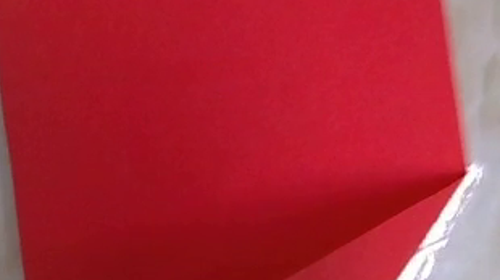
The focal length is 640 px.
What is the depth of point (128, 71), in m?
0.136
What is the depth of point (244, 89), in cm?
14.2
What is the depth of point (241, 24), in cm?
14.3
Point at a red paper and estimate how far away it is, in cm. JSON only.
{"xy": [229, 116], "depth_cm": 14.1}
